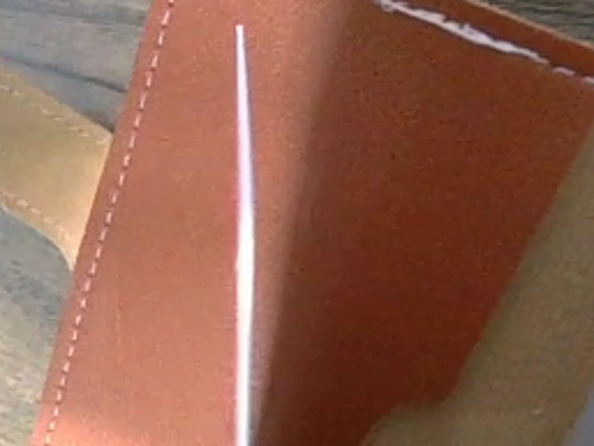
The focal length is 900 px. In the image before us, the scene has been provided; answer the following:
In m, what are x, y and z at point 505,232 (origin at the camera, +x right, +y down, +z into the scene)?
(0.022, 0.001, 0.099)

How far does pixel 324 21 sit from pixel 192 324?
0.043 metres

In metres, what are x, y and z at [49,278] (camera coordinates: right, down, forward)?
(-0.045, 0.010, 0.161)

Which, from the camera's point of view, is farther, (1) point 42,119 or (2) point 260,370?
(1) point 42,119

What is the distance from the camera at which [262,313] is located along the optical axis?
112 millimetres

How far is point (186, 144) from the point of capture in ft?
0.387

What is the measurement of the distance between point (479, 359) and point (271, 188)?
32mm

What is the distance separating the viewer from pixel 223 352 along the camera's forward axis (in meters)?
0.119

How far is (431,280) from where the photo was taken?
10.2cm

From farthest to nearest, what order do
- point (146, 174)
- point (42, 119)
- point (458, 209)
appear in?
point (42, 119) → point (146, 174) → point (458, 209)

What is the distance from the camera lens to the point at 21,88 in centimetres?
14.5

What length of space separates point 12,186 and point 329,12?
66 mm

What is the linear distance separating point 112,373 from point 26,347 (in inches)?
1.62

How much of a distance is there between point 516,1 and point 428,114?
0.019 m

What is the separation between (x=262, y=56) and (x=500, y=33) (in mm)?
28

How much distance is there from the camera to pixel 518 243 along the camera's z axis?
9.8 centimetres

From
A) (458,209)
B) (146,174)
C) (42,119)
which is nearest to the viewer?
(458,209)

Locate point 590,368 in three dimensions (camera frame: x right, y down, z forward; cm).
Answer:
(3.1, 1.5, 9.7)

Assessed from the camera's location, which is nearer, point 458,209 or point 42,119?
point 458,209

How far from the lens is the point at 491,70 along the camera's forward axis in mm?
98

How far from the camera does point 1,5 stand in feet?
0.562

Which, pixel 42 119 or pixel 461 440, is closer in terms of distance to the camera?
pixel 461 440

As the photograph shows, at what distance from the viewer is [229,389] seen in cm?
11.9
